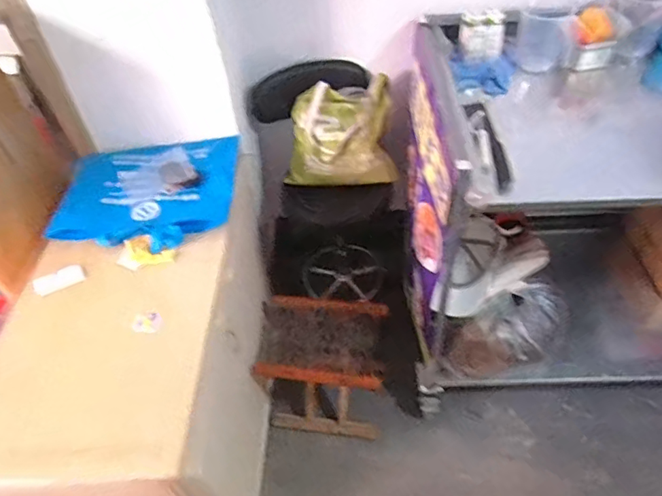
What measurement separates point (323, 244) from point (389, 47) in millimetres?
660

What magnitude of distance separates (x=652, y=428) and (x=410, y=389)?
2.322ft

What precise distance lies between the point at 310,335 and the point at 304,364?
80 mm

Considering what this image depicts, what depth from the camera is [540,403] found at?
1.552 metres

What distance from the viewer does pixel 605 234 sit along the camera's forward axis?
168.8cm

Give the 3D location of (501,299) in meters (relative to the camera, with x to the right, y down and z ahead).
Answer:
(0.444, 0.134, 1.344)

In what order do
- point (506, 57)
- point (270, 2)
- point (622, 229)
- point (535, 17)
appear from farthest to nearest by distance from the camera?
point (622, 229)
point (270, 2)
point (506, 57)
point (535, 17)

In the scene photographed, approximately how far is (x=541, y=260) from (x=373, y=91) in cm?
62.9

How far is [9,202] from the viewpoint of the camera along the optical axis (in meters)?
1.222

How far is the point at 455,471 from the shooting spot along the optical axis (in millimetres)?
1456

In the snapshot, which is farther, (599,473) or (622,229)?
(622,229)

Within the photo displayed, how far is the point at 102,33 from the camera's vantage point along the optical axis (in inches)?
46.06

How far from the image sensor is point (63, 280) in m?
1.068

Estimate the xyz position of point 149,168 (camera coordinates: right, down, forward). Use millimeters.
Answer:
(-453, -197, 1285)

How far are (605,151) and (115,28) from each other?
1218 millimetres

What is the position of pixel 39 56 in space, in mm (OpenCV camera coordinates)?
(-725, -475, 1281)

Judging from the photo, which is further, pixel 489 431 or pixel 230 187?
pixel 489 431

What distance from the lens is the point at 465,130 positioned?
3.438ft

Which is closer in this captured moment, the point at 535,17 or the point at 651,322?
the point at 535,17

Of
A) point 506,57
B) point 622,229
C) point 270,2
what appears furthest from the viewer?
point 622,229

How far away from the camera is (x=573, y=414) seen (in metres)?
1.535

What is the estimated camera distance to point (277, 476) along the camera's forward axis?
1436 millimetres

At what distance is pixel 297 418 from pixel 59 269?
81.0 cm
